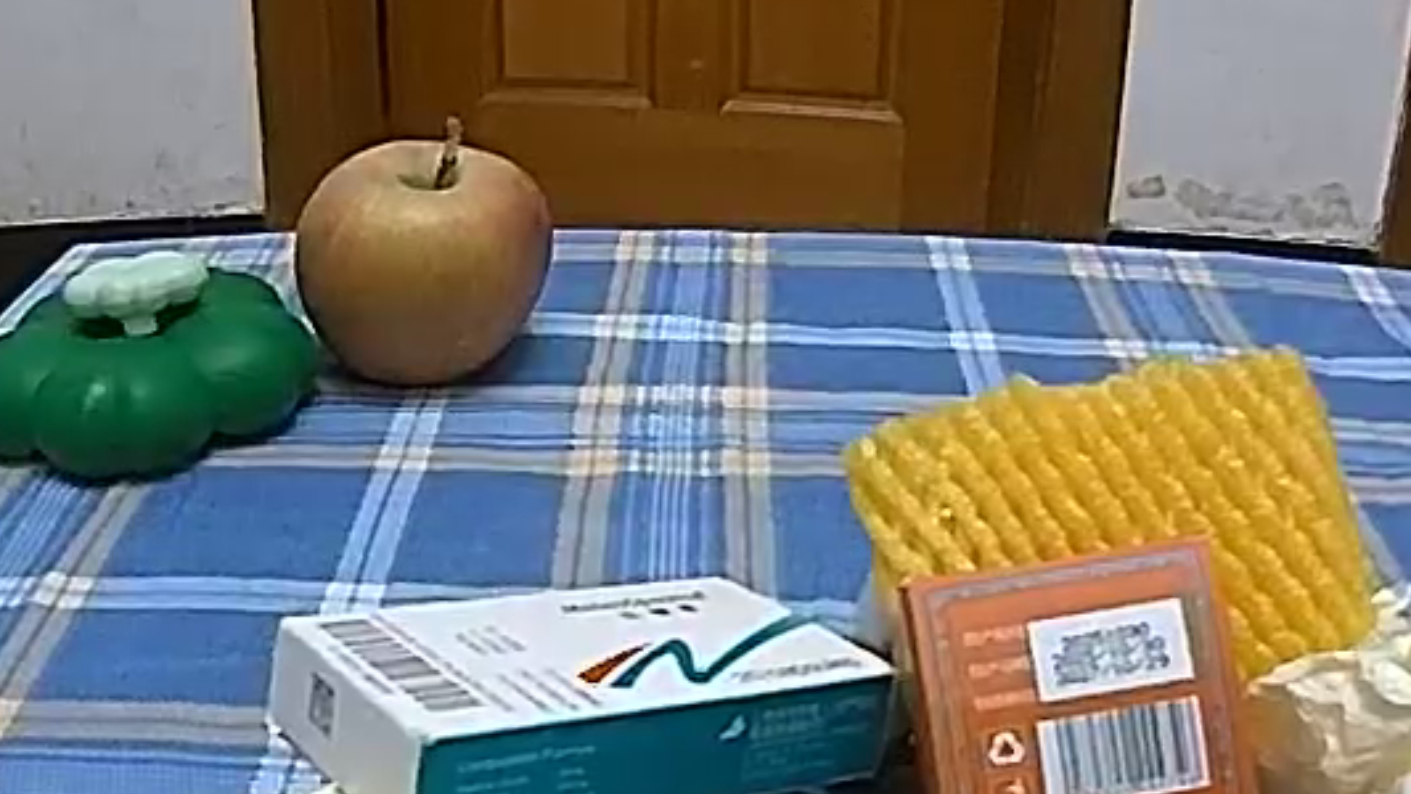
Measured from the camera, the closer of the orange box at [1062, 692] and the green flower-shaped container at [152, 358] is the orange box.
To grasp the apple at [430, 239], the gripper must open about 65 mm.
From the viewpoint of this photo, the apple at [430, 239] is 411 mm away.
